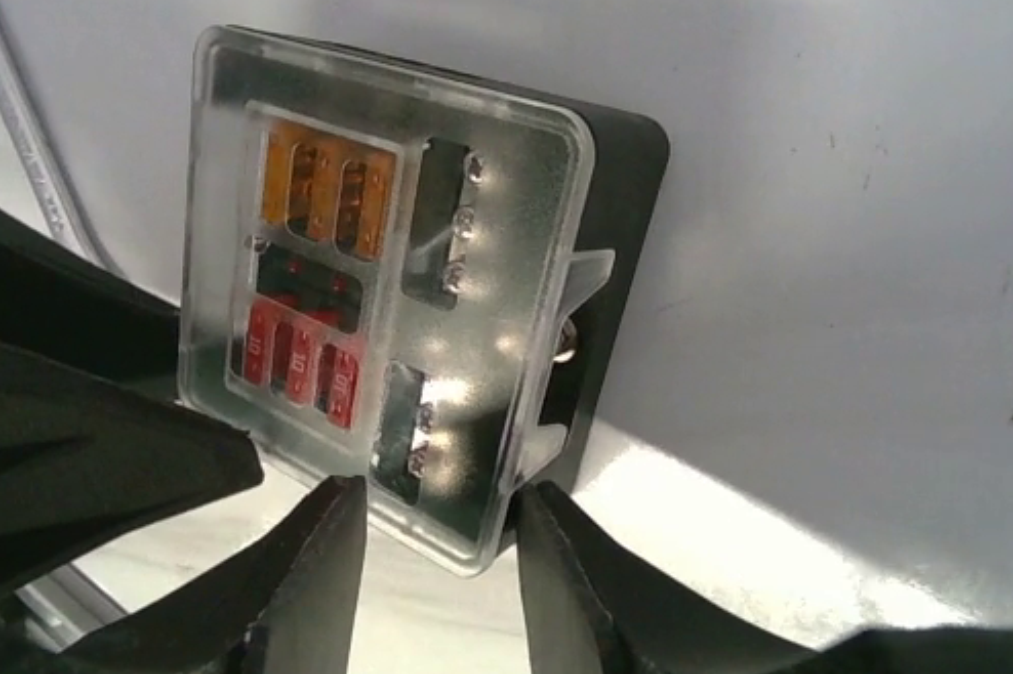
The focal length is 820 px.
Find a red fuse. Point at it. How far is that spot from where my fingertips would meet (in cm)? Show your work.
Where the fingertips would meet: pixel (423, 492), depth: about 14.9 cm
Red fuse: pixel (341, 398), depth: about 15.6 cm
Forward = object depth - fingertip depth = 15.6 - 14.9 = 0.7 cm
Right of the fingertips: about -1.6 cm
Down from the fingertips: about -1.7 cm
Total distance = sqrt(forward^2 + right^2 + down^2) = sqrt(0.7^2 + (-1.6)^2 + (-1.7)^2) = 2.4 cm
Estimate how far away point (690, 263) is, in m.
0.15
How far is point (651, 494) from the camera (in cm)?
17.2
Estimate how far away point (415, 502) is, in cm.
15.1
